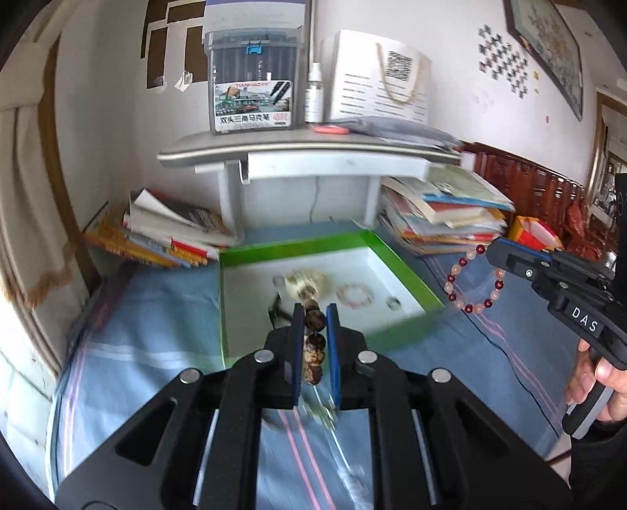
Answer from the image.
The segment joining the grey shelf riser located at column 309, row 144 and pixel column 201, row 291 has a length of 293 millimeters.
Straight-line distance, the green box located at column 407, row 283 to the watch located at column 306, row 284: 156 millimeters.
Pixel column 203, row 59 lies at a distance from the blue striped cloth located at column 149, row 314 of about 506 millimeters.
